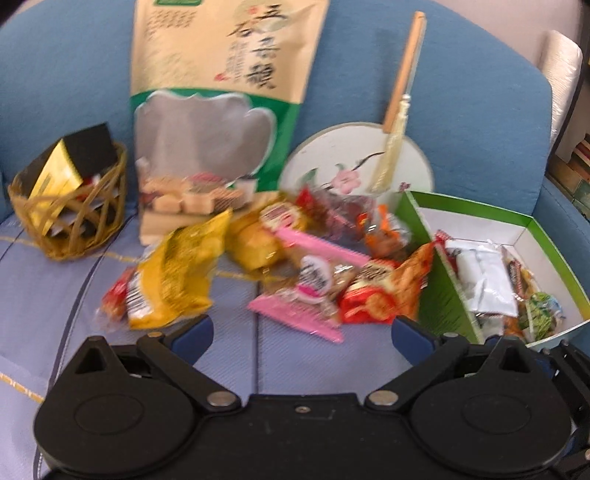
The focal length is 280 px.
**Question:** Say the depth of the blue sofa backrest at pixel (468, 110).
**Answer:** 27.5 cm

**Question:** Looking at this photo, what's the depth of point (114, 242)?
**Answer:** 23.3 cm

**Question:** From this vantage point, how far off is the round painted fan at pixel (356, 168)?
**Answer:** 29.2 cm

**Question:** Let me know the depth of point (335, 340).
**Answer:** 21.8 cm

